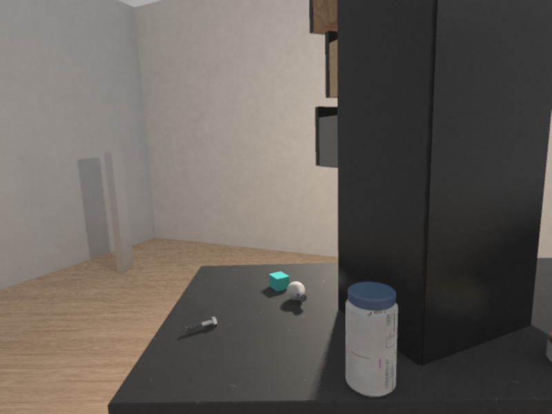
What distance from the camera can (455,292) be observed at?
1.760 ft

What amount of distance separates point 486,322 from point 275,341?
337 millimetres

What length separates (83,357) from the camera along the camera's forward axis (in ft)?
6.136

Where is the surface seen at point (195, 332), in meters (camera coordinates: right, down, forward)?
(-0.141, 0.221, 0.643)

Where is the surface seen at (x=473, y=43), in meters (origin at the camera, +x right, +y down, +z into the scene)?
(0.259, -0.214, 0.479)

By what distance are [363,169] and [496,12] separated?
0.897 feet

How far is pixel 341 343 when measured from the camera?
59.3 cm

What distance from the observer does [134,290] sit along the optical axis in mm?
2717

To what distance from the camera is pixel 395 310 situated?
45.5 centimetres

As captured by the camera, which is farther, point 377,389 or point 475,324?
point 475,324

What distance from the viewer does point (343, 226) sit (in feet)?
2.199

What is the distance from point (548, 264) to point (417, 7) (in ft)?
2.582

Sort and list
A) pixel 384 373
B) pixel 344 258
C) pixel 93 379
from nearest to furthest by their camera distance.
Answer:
pixel 384 373 < pixel 344 258 < pixel 93 379

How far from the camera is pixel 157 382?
20.15 inches

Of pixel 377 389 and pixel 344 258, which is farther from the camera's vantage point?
pixel 344 258

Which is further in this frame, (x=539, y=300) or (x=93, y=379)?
(x=93, y=379)

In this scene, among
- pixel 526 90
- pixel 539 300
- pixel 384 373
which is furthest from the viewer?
pixel 539 300

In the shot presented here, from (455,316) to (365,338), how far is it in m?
0.181

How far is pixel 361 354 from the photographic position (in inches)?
18.06

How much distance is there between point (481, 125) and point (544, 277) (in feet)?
1.776

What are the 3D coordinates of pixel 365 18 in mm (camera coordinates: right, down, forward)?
(136, -288, 559)

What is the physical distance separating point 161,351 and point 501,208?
0.576 metres

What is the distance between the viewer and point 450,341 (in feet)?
1.798
